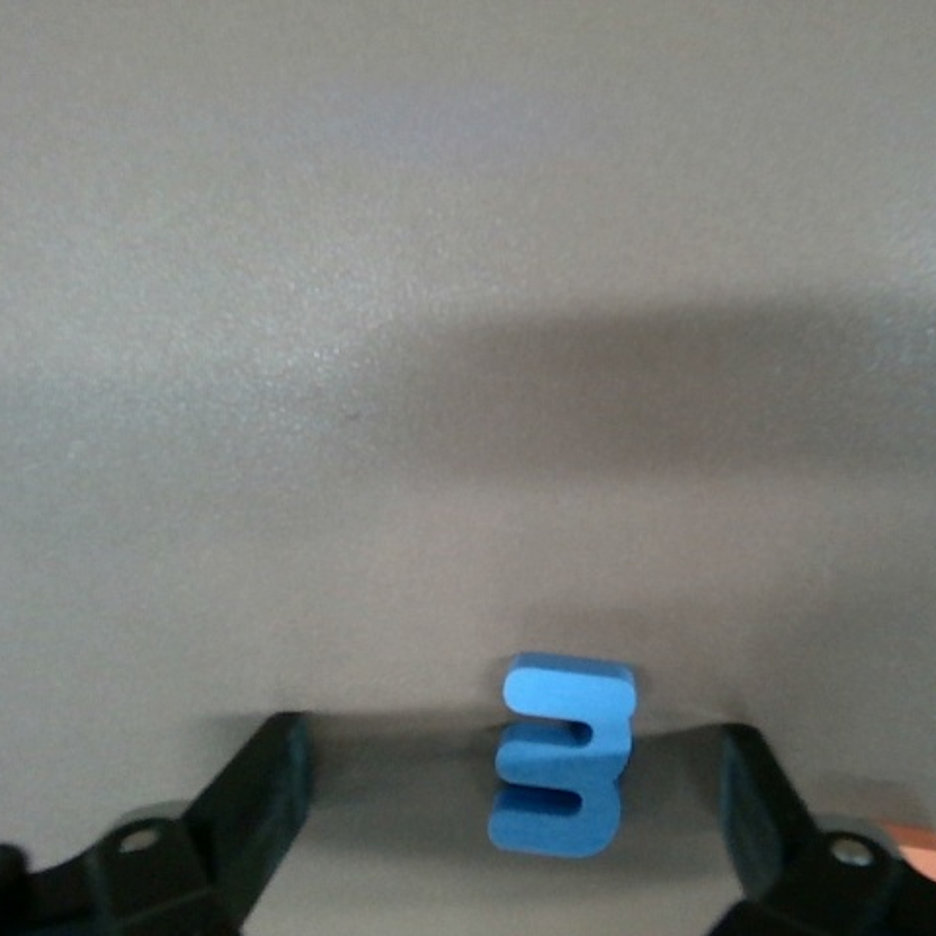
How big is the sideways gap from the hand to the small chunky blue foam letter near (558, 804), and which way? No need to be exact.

Right: 0.01 meters

